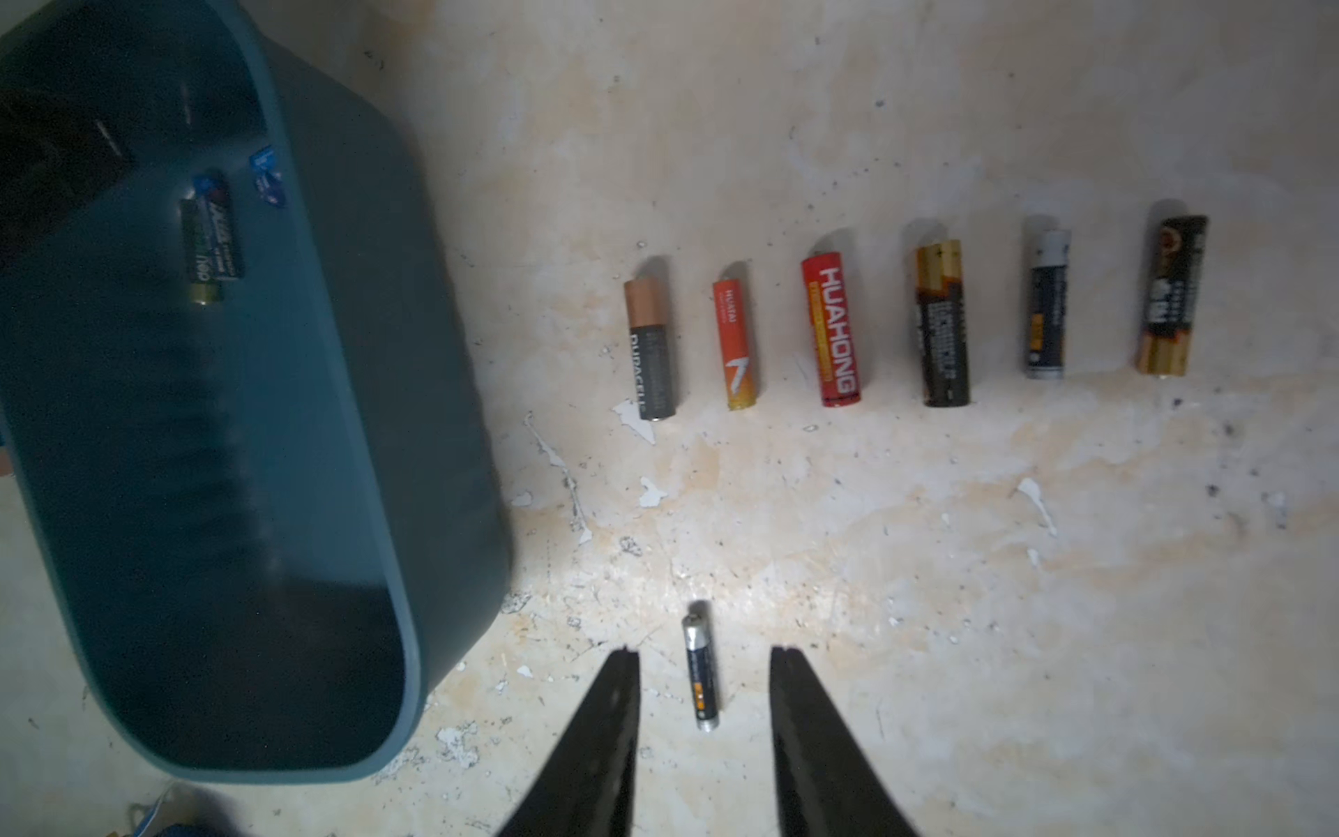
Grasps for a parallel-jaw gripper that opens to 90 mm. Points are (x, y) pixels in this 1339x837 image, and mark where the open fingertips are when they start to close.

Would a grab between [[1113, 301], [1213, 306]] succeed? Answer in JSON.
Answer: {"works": true}

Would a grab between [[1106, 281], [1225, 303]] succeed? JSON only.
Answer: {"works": true}

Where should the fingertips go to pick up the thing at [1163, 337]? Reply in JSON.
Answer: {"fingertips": [[1151, 453], [1180, 136]]}

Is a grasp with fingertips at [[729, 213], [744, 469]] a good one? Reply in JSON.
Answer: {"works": true}

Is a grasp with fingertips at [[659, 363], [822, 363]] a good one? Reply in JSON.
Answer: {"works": false, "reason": "blocked"}

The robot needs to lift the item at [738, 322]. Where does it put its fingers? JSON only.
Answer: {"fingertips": [[693, 352], [780, 338]]}

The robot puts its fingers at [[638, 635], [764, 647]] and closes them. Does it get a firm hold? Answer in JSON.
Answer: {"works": true}

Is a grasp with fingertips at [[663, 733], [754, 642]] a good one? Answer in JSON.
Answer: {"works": false, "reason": "slips"}

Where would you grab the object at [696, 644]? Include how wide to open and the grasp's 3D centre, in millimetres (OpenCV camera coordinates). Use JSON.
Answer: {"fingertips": [[666, 665], [741, 668]], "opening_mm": 31, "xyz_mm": [9, 97, 191]}

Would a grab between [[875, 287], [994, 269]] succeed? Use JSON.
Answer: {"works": true}

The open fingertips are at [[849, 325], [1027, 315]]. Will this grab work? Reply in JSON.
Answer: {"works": false, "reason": "blocked"}

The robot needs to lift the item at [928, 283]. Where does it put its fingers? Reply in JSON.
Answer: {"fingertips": [[879, 335], [995, 319]]}

